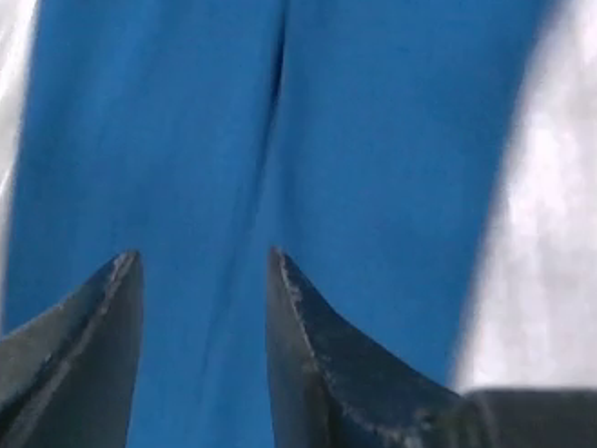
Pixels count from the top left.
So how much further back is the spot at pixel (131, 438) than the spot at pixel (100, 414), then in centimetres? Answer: 21.9
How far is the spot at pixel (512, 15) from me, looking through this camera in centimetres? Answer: 23.1
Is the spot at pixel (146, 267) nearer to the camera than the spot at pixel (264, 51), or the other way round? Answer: spot at pixel (264, 51)
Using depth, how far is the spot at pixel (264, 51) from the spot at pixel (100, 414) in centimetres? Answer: 18.0
